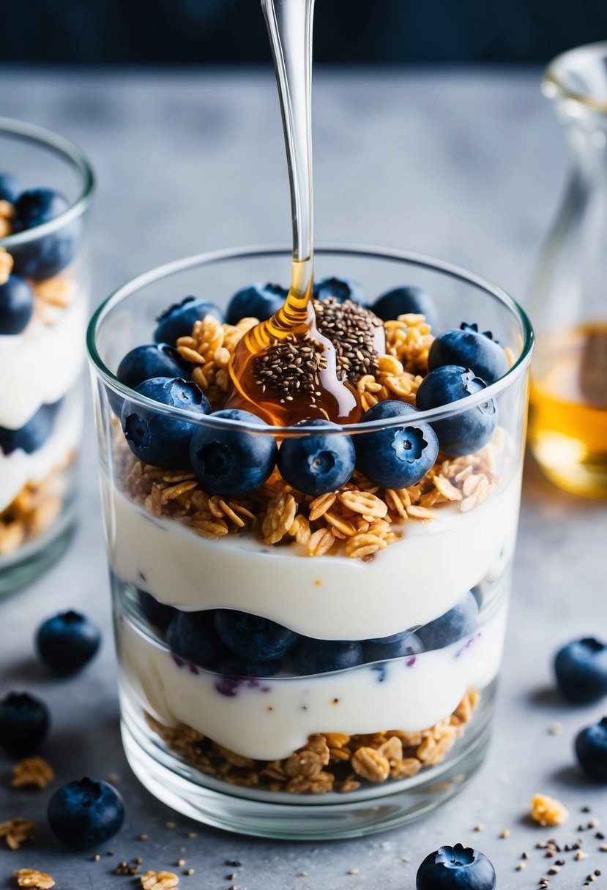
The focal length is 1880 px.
> Report the depth value at the clear glass parfait cup near <306, 571>.
approx. 12.7 inches
> What is the real-world size of the glass rim near <321, 250> at its longest?
approx. 3.3 inches
> Compared to 5 inches, is the clear glass parfait cup near <306, 571> wider? (Y/N)
N
> What depth does the camera see the glass rim near <321, 250> at?
approx. 14.9 inches
> Quick check: width of the blueberry near <47, 246>?
approx. 0.6 inches
